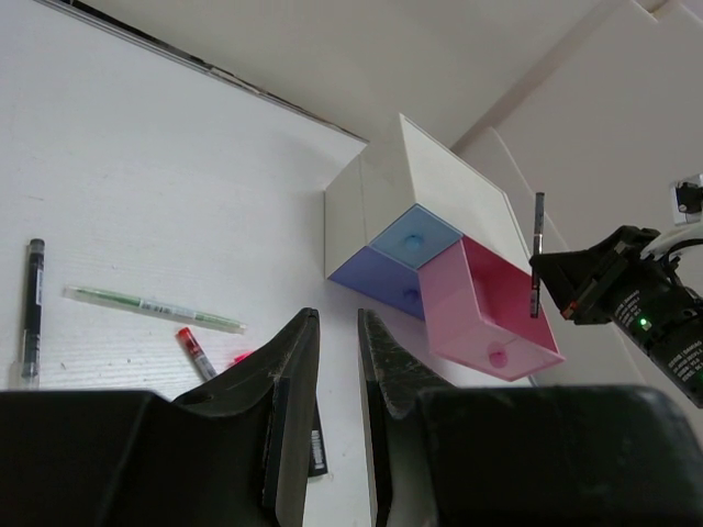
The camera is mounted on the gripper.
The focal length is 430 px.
the point at (57, 99) range from camera (inches): 16.3
depth of the point at (363, 444) (inches): 17.2
lens-to-point at (174, 276) distance (inches): 15.5
farther object (the point at (575, 381) | the point at (288, 317)): point at (575, 381)
depth separation the point at (31, 175) to the point at (559, 267) (inches): 3.2
measured distance the point at (31, 175) to the point at (174, 276) (inches): 5.5
point-to-point distance the point at (559, 267)–the point at (363, 444) (inches): 10.6
distance the point at (57, 99) to the point at (575, 381) (inches): 33.3
